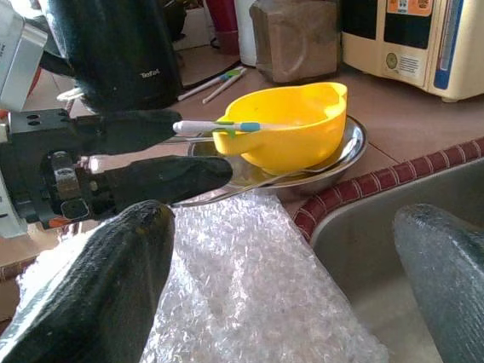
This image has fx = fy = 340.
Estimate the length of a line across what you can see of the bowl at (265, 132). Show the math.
Actual size ≈ 11.0 cm
Edges: (214, 138), (344, 123)
Size in the image = √((344 − 214)² + (138 − 123)²) = 131 px
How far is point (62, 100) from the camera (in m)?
0.479
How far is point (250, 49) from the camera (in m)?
0.621
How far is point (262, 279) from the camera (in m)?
0.191
